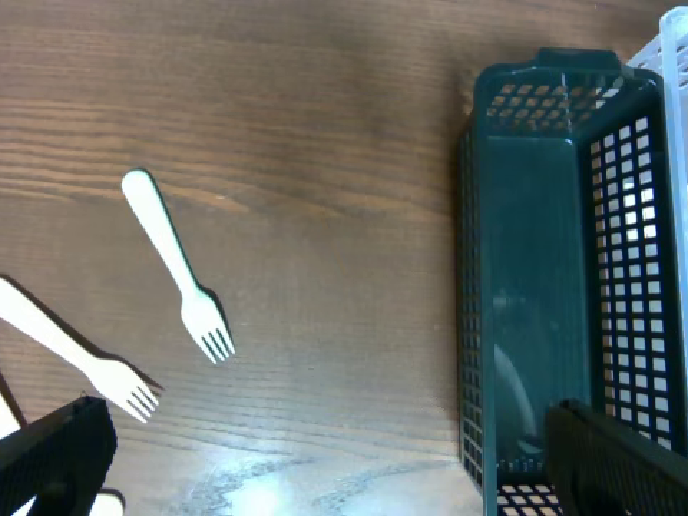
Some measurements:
Query: Depth comparison between the point at <453, 217> and the point at <598, 91>: which is farther?
Result: the point at <453, 217>
Query: What's the camera depth reading for the point at <472, 83>? No need to be exact. Say it as you would aloud.
Result: three hundred eighty-eight millimetres
Query: From the point at <475, 184>, how far is the point at <134, 283>? No need to be exact. Say it as you would aloud.
Result: two hundred fifty-six millimetres
Query: Estimate how far from the lens the point at <475, 184> is. No need to be exact. Say it as you would aloud.
Result: three hundred four millimetres
Query: Is the point at <317, 413> out past 700 millimetres from the camera?
Result: nope
Query: How far does the camera sit from the point at <134, 283>? No need to be exact. Say it as you would aloud.
Result: three hundred forty-six millimetres
Query: is the point at <224, 467> further away than 200 millimetres from cam
Result: yep
Query: Please compute the straight-line distance between the point at <598, 91> and the point at <224, 467>. No need to be exact. Say it as you would aloud.
Result: three hundred seventy-four millimetres
